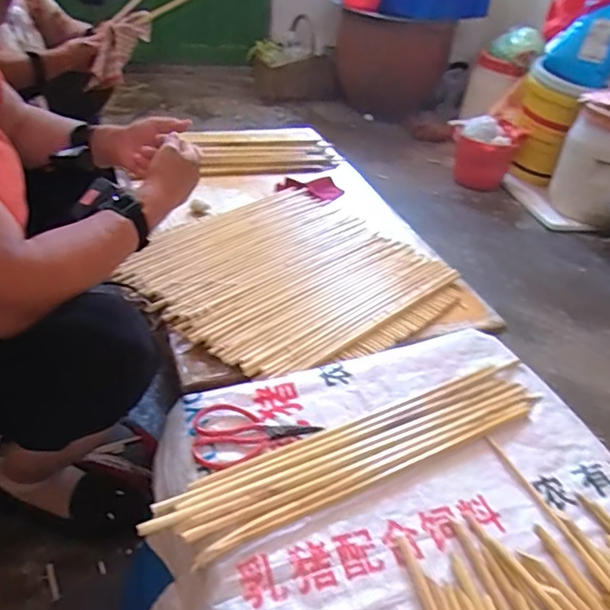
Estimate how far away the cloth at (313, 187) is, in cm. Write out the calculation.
Edges: (274, 189), (342, 189)
Real size ~ 15.5 cm
Size in pixels = 342 - 274 = 68 px
Focal length ~ 530 px
Distance = focal length * real size / size in pixels = 530 * 15.5 / 68 = 120.8 cm
